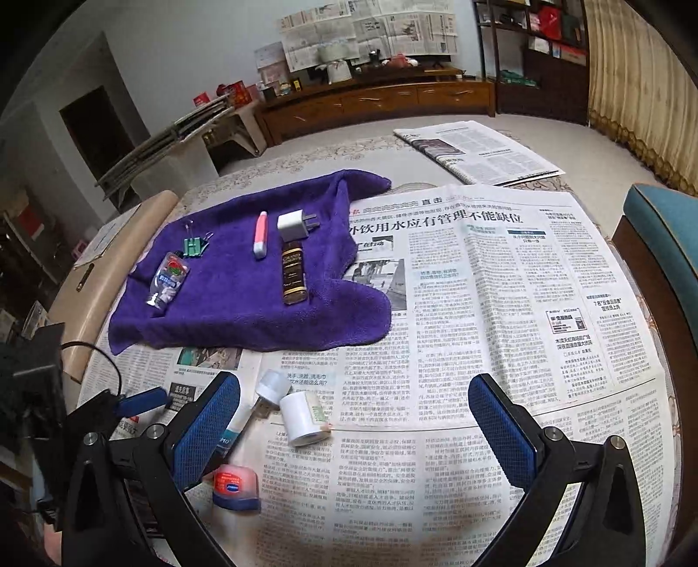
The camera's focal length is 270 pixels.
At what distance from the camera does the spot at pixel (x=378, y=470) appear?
roughly 148 mm
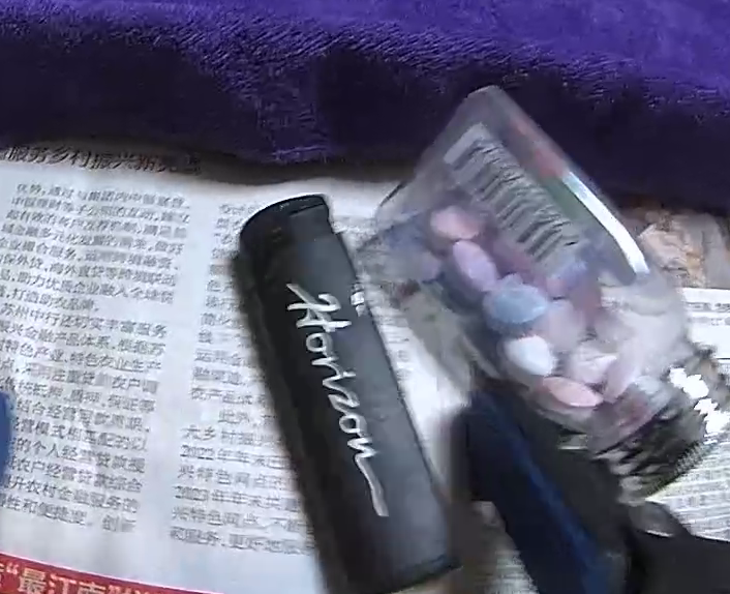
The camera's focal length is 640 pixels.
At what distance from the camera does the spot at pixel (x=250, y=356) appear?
roughly 123 mm
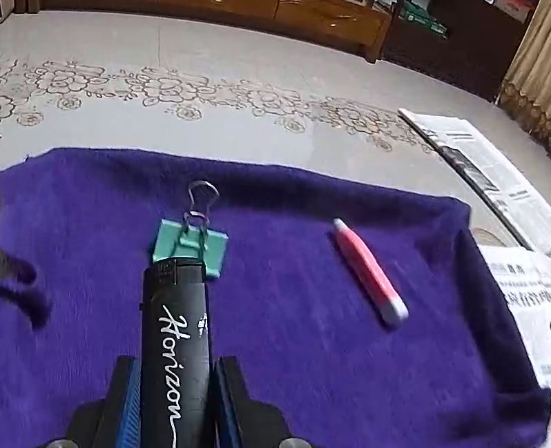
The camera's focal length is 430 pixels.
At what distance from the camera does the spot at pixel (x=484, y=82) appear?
roughly 2478 mm
